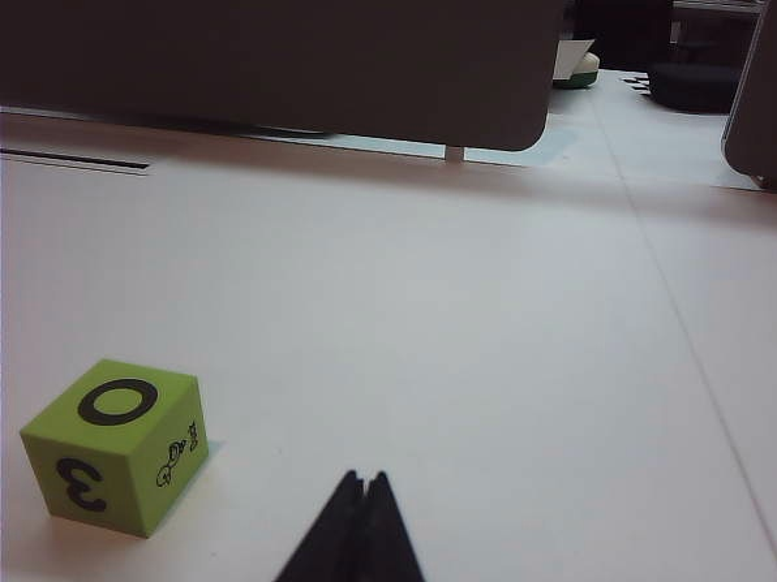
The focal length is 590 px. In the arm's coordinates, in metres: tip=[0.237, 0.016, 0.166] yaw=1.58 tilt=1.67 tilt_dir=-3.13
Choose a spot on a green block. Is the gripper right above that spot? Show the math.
Green block: pixel (117, 445)
Going straight down, the gripper lands: below the picture
Error right in the picture ≈ -0.109 m
Error up in the picture ≈ 0.113 m
Picture right, in the arm's axes = (cos(yaw), sin(yaw)) = (cos(1.58), sin(1.58)) = (-0.009, 1.000)
Picture up, in the arm's axes = (-sin(yaw), cos(yaw)) = (-1.000, -0.009)
Move = error right × picture right + error up × picture up = -0.109 × (-0.009, 1.000) + 0.113 × (-1.000, -0.009) = (-0.112, -0.110) m
Target = tip + move = (0.237, 0.016) + (-0.112, -0.110) = (0.125, -0.094) m
Distance to move = √((-0.112)² + (-0.110)²) = 0.157 m
Lined up (within 0.02 m)? 0.157 ≥ 0.02, so no
